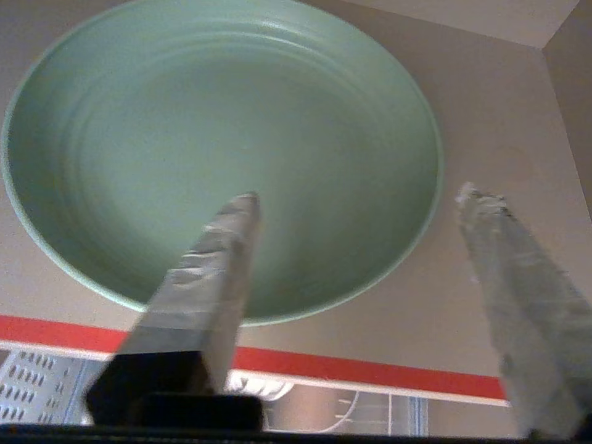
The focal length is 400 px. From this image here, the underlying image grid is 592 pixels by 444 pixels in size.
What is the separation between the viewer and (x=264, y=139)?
8.96 inches

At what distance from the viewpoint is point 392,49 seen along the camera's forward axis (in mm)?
279

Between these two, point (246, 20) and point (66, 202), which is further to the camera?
point (246, 20)

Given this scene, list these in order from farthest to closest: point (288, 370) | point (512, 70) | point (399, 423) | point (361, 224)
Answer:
point (399, 423)
point (512, 70)
point (361, 224)
point (288, 370)

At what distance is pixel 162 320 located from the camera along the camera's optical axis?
0.271ft

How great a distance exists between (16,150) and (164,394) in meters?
0.156

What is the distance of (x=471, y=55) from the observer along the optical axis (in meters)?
0.288

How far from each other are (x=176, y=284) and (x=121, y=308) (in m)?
0.097

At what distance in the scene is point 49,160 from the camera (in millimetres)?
189

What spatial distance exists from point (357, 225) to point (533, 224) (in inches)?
4.13

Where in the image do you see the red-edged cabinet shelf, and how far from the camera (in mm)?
(365, 369), 171 mm

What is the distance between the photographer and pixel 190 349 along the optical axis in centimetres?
7.5

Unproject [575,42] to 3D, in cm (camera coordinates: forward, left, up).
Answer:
(26.0, -19.5, 12.6)

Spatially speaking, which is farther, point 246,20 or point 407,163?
point 246,20

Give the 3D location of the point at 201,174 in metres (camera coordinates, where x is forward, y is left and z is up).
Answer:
(0.212, 0.049, 0.025)

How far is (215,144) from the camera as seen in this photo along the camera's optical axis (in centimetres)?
22.1

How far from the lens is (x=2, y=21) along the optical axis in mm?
245

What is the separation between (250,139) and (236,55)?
0.202ft
